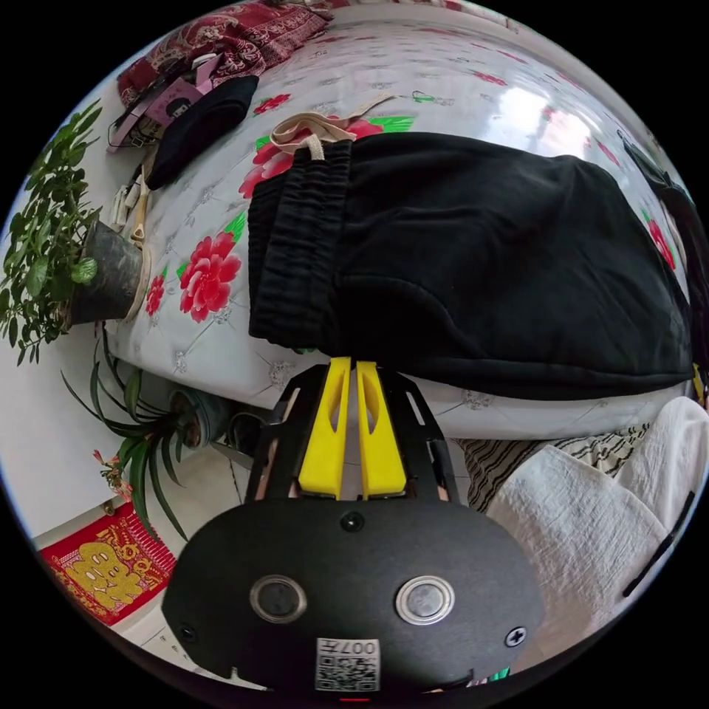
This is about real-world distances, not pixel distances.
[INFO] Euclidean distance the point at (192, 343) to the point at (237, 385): 8.7 centimeters
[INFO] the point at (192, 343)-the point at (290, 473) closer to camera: the point at (290, 473)
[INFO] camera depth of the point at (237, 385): 19.3 centimeters
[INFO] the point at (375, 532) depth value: 4.3 centimeters
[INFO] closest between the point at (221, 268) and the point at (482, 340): the point at (482, 340)
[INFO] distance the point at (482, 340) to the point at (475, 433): 8.0 centimeters
